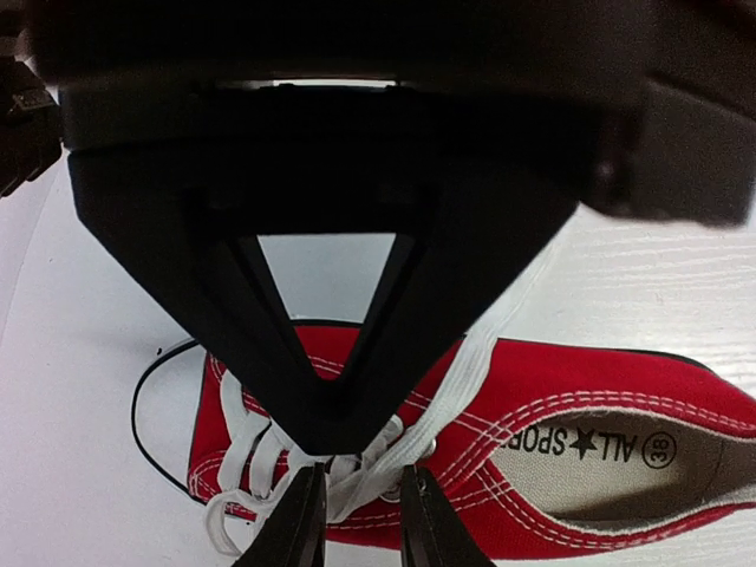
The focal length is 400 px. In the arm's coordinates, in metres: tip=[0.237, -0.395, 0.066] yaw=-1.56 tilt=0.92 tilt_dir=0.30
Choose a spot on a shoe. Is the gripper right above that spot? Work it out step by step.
Shoe: pixel (581, 451)
Spot straight below the gripper: (379, 477)
Error right in the picture ≈ 0.060 m
Error up in the picture ≈ 0.001 m
Picture right, in the arm's axes = (cos(yaw), sin(yaw)) = (cos(-1.56), sin(-1.56)) = (0.011, -1.000)
Picture up, in the arm's axes = (-sin(yaw), cos(yaw)) = (1.000, 0.011)
Move = error right × picture right + error up × picture up = 0.060 × (0.011, -1.000) + 0.001 × (1.000, 0.011) = (0.002, -0.060) m
New position = tip + move = (0.237, -0.395) + (0.002, -0.060) = (0.239, -0.455) m
Distance to move = √(0.002² + (-0.060)²) = 0.060 m
Lined up (within 0.02 m)? 0.060 ≥ 0.02, so no
